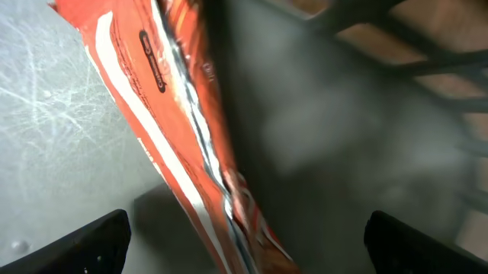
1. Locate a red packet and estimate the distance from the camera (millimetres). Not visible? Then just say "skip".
(165, 114), 85 mm
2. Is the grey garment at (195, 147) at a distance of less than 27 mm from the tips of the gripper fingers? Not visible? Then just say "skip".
skip
